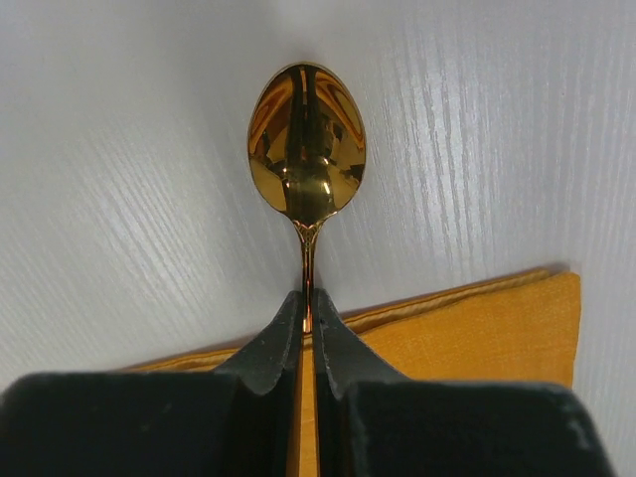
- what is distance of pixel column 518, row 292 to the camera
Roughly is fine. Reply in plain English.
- Measured from the camera, pixel column 518, row 292 is 14 cm away.
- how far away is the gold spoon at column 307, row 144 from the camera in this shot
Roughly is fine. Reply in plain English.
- In this image, the depth of the gold spoon at column 307, row 144 is roughly 11 cm.
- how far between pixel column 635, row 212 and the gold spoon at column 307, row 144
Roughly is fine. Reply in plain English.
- The distance from pixel column 635, row 212 to the gold spoon at column 307, row 144 is 11 cm.
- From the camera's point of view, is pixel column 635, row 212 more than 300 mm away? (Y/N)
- N
